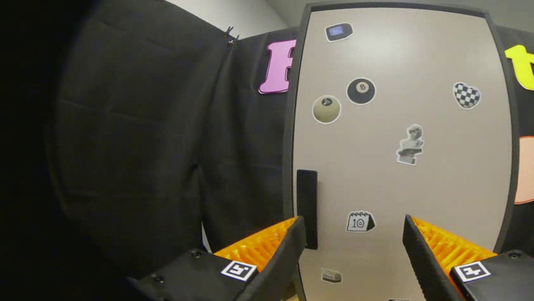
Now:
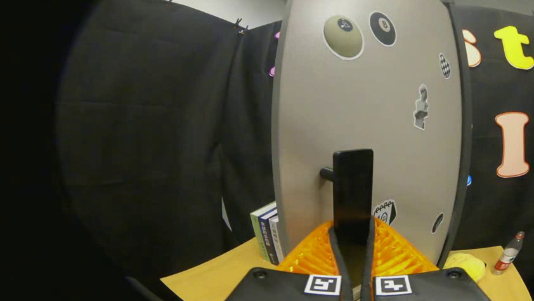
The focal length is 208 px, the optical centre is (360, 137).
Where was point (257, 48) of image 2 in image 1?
[246, 61]
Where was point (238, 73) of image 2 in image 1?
[225, 87]
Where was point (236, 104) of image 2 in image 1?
[222, 118]
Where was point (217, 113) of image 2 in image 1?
[202, 126]
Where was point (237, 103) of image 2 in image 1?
[223, 117]
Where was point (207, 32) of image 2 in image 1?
[198, 41]
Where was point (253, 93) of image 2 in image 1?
[240, 109]
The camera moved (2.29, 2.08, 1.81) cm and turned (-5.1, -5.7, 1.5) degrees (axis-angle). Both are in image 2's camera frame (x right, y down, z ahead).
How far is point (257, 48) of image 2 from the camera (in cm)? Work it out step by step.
Same point in image 1: (246, 61)
Lens distortion: too large to triangulate
Depth ≈ 88.4 cm
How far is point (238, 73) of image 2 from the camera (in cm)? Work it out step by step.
Same point in image 1: (225, 87)
Lens distortion: too large to triangulate
Depth ≈ 89.6 cm
